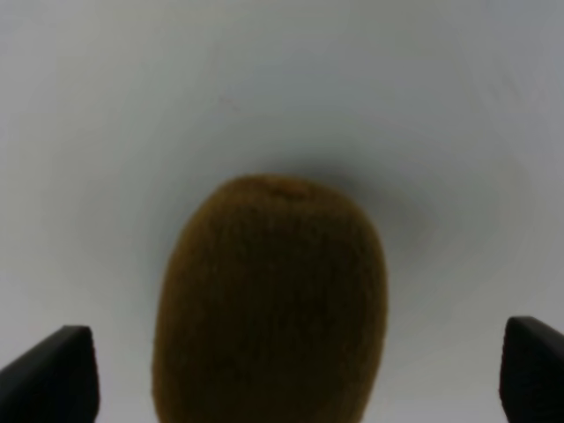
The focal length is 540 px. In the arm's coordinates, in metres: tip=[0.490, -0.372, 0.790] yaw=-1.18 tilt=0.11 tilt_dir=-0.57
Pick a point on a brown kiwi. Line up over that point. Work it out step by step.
Brown kiwi: at (274, 299)
Where the gripper would land: (295, 347)
Offset right in the image ≈ -0.004 m
Offset up in the image ≈ 0.011 m
Image right, in the arm's axes = (cos(yaw), sin(yaw)) = (cos(-1.18), sin(-1.18)) = (0.381, -0.925)
Image up, in the arm's axes = (-sin(yaw), cos(yaw)) = (0.925, 0.381)
Move = offset right * image right + offset up * image up = -0.004 * (0.381, -0.925) + 0.011 * (0.925, 0.381) = (0.009, 0.008) m
Goal = tip + move = (0.490, -0.372) + (0.009, 0.008) = (0.499, -0.364) m
Distance to move = sqrt(0.009^2 + 0.008^2) = 0.012 m
Lined up before the move (within 0.02 m)? 0.012 < 0.02, so yes
